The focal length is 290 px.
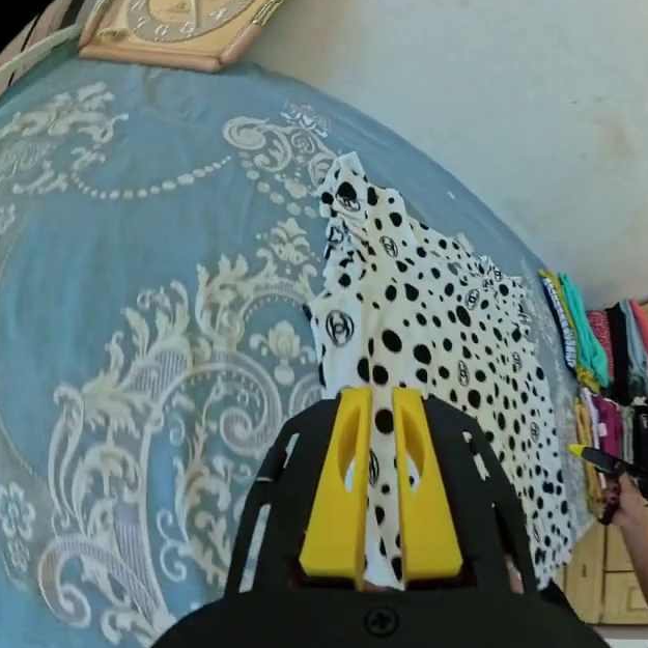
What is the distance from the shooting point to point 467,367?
0.43m

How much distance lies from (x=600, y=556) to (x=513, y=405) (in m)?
1.86

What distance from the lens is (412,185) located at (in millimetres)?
674

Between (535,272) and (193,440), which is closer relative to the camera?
(193,440)

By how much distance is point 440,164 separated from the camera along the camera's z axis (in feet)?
2.85

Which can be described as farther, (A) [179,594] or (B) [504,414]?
(B) [504,414]

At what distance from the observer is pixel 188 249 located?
1.047 feet

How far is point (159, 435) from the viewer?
0.715 ft

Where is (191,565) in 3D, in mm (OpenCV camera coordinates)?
(-121, 182, 171)

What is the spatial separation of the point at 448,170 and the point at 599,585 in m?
2.46

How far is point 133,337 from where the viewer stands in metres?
0.25

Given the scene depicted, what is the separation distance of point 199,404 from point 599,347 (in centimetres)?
127.3

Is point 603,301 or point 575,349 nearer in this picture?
point 575,349

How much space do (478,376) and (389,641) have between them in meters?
0.48

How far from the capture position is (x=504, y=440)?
16.01 inches

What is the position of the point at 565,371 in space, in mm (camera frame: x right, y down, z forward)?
(843, 119, 782)

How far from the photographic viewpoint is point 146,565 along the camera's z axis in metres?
0.16

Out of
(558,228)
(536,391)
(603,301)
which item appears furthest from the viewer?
(603,301)

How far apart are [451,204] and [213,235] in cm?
67.1

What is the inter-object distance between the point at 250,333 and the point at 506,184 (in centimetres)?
106.3

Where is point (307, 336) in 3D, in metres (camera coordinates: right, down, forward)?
(-0.020, 0.014, 0.342)

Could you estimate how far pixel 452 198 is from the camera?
0.78 metres

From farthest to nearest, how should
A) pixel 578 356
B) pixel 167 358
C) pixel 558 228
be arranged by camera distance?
1. pixel 558 228
2. pixel 578 356
3. pixel 167 358
